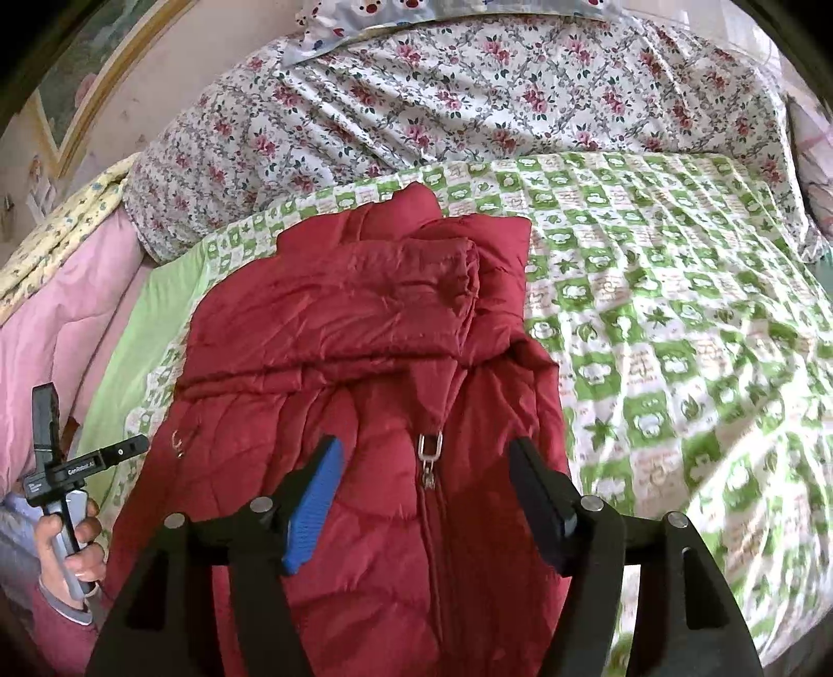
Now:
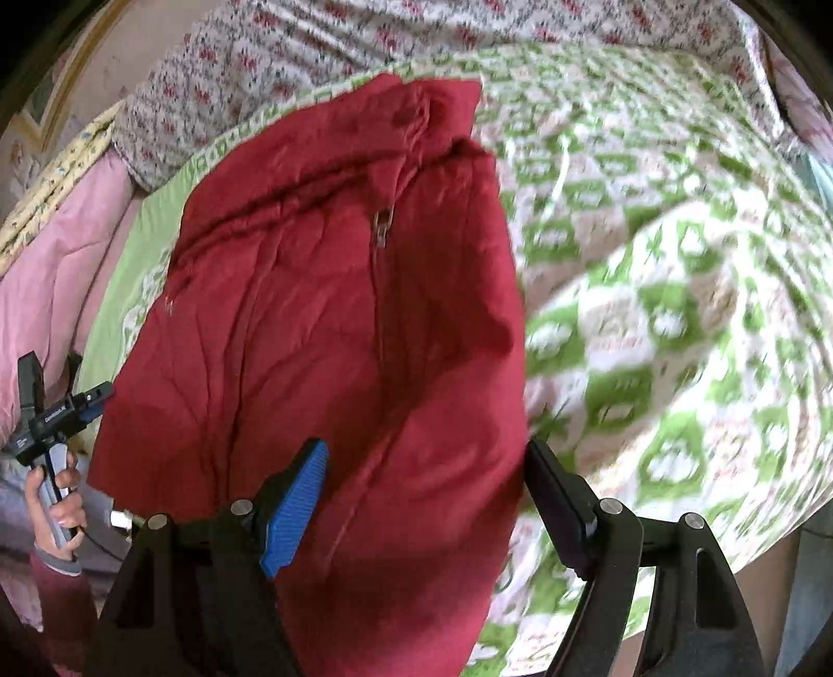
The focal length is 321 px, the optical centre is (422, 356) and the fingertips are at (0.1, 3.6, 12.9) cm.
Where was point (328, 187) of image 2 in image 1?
[360, 372]
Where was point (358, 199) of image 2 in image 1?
[398, 401]
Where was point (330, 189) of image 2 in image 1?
[363, 375]
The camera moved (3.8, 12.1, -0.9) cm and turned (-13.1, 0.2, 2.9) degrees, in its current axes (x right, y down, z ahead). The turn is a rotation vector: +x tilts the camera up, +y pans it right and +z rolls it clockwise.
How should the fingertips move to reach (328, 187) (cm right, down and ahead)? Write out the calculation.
Same point in image 1: (360, 372)
Lens distortion: too large to triangulate
Depth ≈ 27.2 cm
Right of the camera ≈ -9.1 cm
Down from the camera ≈ -16.5 cm
Offset = (right, down, depth) - fingertips = (-9.1, -16.5, 27.2) - (0.1, 3.6, 12.9) = (-9.2, -20.1, 14.3) cm
Between the fingers? no
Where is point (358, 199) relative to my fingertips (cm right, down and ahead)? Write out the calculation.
Same point in image 1: (398, 401)
Lens distortion: too large to triangulate
Depth ≈ 25.7 cm
Right of the camera ≈ -5.7 cm
Down from the camera ≈ -13.9 cm
Offset = (right, down, depth) - fingertips = (-5.7, -13.9, 25.7) - (0.1, 3.6, 12.9) = (-5.8, -17.5, 12.8) cm
Between the fingers? no
